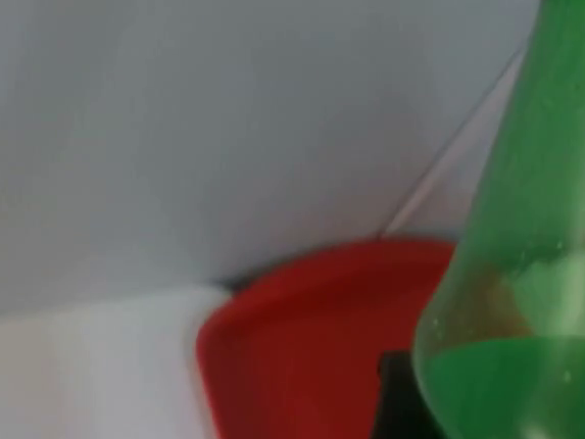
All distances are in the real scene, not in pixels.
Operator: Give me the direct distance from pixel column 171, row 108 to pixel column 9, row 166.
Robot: 7.2 cm
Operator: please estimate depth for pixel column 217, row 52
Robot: 25.1 cm
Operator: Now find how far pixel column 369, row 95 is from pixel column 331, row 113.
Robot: 2.1 cm
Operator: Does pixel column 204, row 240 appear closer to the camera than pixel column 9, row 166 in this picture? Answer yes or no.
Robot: no
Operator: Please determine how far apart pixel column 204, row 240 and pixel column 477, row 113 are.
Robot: 17.7 cm
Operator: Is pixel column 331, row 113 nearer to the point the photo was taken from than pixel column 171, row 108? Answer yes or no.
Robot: no
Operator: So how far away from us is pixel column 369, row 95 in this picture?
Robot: 30.8 cm
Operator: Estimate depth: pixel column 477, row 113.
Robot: 35.4 cm
